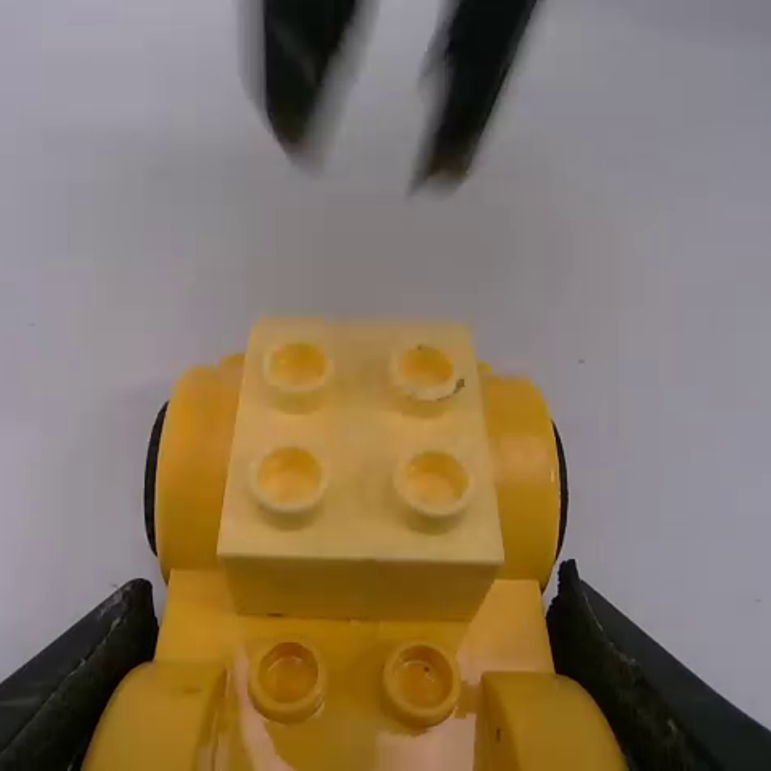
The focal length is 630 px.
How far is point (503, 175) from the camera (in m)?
0.18
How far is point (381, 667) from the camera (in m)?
0.07
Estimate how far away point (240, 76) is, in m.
0.21
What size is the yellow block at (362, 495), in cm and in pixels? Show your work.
True size: about 3.8 cm
Opposite edges: (358, 616), (369, 323)
Size in the image = sqrt((369 - 358)^2 + (616 - 323)^2) = 293 px
